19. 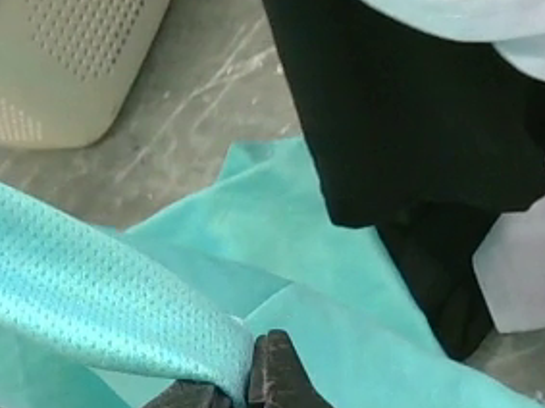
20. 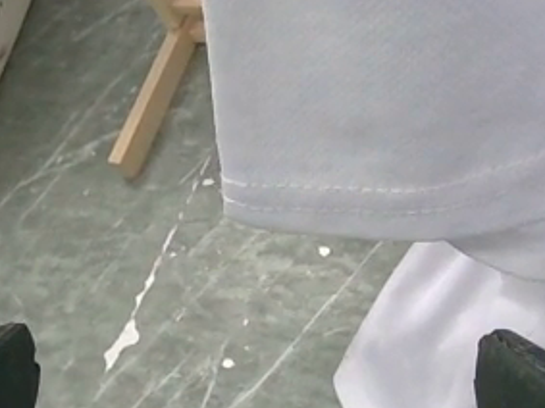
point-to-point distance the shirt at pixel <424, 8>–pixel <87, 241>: 465 mm.
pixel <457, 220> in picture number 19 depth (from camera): 486 mm.
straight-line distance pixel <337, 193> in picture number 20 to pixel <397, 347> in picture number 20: 281 mm.
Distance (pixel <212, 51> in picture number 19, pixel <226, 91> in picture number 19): 52 mm.
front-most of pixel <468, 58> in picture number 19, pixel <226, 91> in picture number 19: Pixel <468, 58> in picture number 19.
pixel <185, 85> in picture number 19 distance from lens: 695 mm.
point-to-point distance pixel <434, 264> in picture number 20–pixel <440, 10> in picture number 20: 323 mm.
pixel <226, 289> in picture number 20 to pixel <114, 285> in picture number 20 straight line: 89 mm.
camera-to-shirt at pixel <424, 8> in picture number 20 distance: 139 mm.
